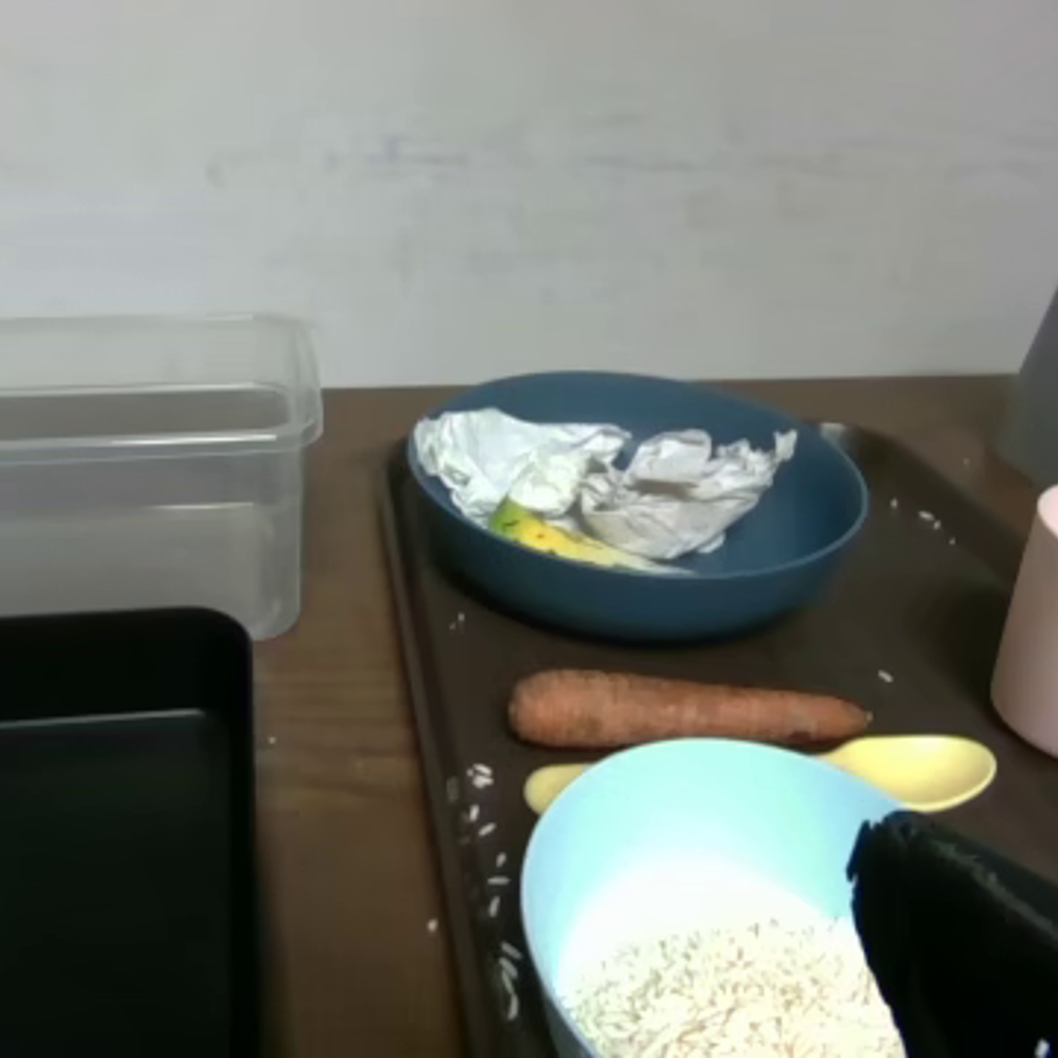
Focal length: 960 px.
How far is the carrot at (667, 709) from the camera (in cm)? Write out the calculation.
Real size ≈ 12.9 cm
Edges: (509, 709), (862, 709)
Size in pixels = 862 − 509 = 353 px
Distance from the camera = focal length × real size / size in pixels = 960 × 12.9 / 353 = 35.1 cm
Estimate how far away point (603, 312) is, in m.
0.618
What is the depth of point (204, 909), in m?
0.280
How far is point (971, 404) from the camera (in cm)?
62.6
